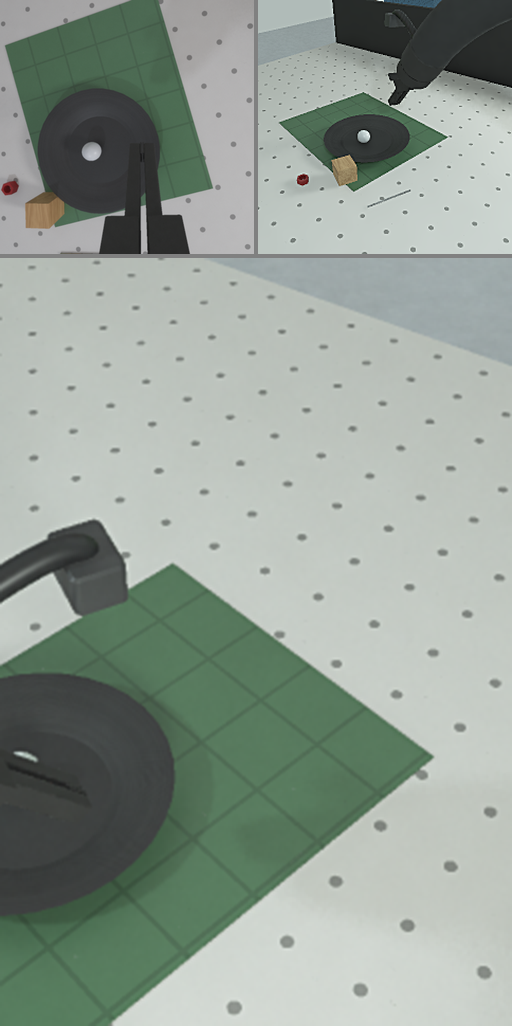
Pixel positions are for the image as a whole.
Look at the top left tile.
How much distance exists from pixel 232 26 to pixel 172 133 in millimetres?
184

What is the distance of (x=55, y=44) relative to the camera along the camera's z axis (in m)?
0.253

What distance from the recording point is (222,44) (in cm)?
20.8

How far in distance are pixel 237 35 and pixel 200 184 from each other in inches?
9.09

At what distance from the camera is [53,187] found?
0.773 feet

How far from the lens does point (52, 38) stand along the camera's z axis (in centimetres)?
25.4

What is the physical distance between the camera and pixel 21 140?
267 millimetres

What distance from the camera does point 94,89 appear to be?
223 mm

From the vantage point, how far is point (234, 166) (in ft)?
0.678

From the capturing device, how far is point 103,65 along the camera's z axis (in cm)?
23.9

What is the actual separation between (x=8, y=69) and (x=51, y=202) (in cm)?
23.0

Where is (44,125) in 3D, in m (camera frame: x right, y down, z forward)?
(-0.124, -0.003, 0.237)

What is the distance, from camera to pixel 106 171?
236 millimetres

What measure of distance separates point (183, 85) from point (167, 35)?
0.267 feet

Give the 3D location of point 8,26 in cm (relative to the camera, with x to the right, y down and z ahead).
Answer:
(-19.8, -16.8, 27.0)

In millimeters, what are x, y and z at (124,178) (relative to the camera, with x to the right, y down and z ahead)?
(-3, 80, 228)
